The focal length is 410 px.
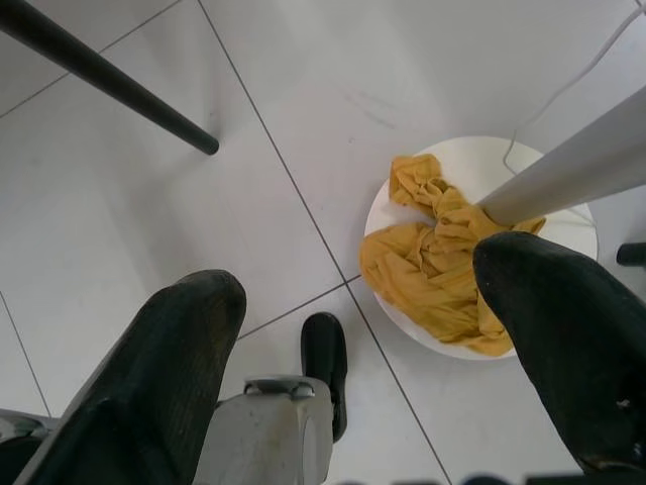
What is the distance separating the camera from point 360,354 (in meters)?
0.677

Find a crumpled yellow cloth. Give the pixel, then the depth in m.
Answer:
(434, 259), 0.554 m

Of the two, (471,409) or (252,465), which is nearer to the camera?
(252,465)

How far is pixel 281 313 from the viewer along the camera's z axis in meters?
0.637

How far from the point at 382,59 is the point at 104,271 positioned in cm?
55.3

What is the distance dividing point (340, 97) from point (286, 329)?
1.218 ft

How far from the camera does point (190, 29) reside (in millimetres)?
698

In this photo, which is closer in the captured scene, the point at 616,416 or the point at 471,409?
the point at 616,416

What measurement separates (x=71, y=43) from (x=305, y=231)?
0.364 m

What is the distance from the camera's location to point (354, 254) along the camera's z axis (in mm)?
619

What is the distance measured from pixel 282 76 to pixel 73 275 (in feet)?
1.507

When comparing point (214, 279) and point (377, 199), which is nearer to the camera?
point (214, 279)

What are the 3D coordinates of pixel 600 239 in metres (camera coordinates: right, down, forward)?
(0.399, 0.005, 0.610)

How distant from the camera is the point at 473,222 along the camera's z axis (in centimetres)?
51.0

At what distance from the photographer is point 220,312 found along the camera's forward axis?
0.297 feet

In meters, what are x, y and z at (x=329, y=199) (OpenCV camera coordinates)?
(0.010, -0.056, 0.642)

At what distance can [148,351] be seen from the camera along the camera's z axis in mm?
65

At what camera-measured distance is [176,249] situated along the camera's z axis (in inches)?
26.26
